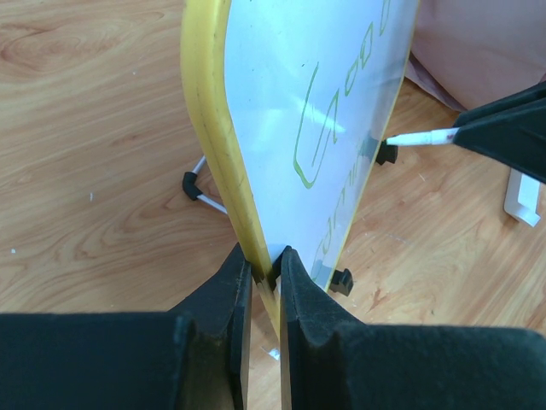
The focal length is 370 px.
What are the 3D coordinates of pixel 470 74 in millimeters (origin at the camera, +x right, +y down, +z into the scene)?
(219, -144, 410)

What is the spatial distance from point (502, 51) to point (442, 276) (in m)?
0.232

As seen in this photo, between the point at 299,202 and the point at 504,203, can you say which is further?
the point at 504,203

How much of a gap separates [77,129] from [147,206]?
0.278 ft

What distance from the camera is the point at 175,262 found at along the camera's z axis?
0.949 feet

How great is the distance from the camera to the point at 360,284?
34.7 centimetres

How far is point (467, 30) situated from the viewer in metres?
0.375

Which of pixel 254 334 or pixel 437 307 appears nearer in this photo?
pixel 254 334

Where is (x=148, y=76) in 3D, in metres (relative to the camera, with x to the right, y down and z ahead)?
(-0.115, -0.117, 0.335)

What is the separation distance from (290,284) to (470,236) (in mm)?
392

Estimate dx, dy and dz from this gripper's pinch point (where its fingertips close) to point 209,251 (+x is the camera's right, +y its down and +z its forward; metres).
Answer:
(-0.049, 0.018, 0.153)

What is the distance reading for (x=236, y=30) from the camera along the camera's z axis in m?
0.071

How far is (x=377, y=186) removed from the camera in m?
0.395

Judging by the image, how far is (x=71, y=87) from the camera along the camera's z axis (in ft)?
1.000

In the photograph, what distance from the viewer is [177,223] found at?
301 millimetres

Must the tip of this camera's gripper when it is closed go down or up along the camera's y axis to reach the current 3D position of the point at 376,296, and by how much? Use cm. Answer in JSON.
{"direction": "down", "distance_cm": 6.7}

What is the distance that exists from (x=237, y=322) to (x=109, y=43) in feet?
1.114

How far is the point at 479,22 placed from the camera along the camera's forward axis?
362 mm

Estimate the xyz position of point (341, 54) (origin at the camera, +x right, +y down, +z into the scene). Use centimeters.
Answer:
(2.6, -5.8, 14.3)

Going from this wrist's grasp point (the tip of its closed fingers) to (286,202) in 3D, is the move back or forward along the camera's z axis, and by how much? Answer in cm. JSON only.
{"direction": "back", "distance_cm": 2.1}

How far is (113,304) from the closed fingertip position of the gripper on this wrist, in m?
0.169

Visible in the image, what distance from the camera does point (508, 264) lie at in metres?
0.430

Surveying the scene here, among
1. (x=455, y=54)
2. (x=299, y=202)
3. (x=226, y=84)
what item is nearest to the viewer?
(x=226, y=84)

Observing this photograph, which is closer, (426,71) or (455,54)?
(455,54)

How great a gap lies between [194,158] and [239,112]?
0.254 meters

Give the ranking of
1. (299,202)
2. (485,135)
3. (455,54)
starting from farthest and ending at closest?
(455,54)
(485,135)
(299,202)

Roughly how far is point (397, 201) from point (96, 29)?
340 millimetres
